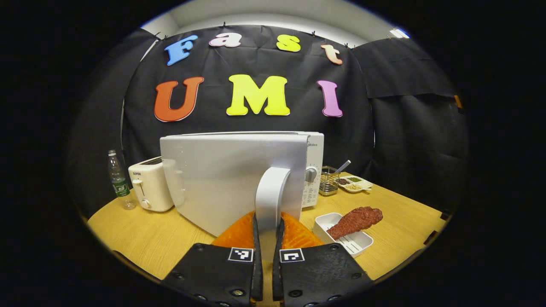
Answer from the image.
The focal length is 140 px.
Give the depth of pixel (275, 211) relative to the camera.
4.1 in.

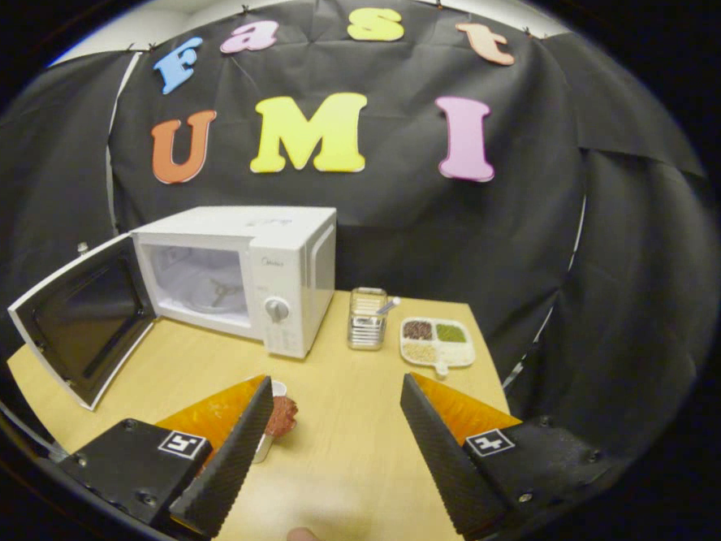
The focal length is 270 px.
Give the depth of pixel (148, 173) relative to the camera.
27.0 in.

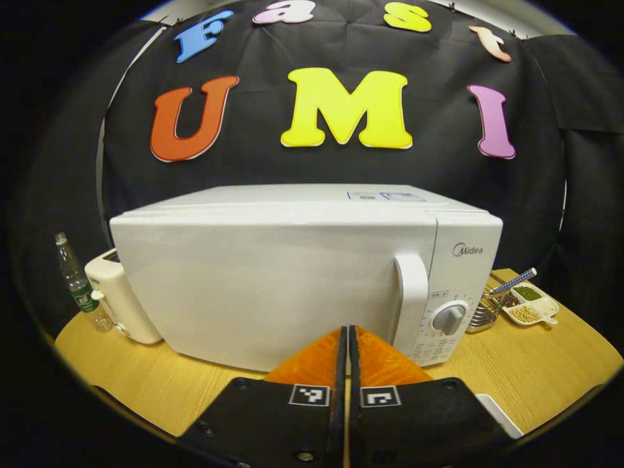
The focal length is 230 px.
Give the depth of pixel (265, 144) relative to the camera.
20.8 in.

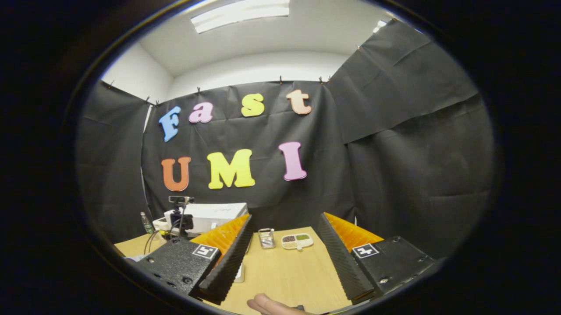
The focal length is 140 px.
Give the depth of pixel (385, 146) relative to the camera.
25.3 in.

